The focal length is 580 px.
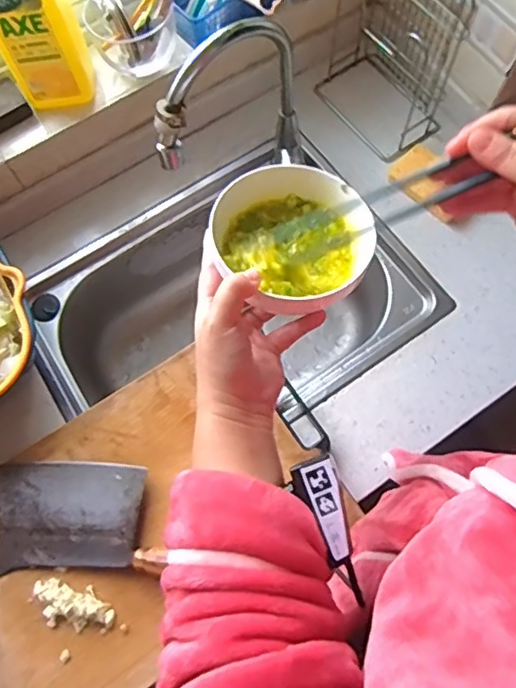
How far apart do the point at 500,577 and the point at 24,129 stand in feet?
2.262

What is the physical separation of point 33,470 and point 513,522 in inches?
20.76

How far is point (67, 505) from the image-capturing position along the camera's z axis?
63.7cm

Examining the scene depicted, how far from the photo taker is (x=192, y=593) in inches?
14.49

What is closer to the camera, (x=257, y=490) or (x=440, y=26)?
(x=257, y=490)

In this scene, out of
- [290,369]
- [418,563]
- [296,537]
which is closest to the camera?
[418,563]

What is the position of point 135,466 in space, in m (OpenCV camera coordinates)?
(-0.134, 0.131, 0.644)

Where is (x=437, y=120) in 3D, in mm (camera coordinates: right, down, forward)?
(267, -335, 846)

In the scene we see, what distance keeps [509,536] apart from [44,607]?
50.0cm

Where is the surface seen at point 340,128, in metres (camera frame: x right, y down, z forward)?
(0.121, -0.318, 0.832)

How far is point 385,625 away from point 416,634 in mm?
24

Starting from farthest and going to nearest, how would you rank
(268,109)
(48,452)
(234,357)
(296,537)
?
(268,109)
(48,452)
(234,357)
(296,537)

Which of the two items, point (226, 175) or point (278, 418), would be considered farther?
point (226, 175)

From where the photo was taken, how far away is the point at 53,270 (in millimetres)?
759

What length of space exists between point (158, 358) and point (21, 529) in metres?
0.343

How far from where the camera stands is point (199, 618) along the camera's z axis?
359 millimetres

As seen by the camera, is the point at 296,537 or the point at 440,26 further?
the point at 440,26

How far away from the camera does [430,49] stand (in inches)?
28.83

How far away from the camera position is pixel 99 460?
25.91 inches

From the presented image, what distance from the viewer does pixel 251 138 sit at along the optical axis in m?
0.824

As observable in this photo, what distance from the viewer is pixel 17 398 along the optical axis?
2.266 ft

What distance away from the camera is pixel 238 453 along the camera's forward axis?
0.410m

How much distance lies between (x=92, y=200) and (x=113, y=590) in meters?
0.503
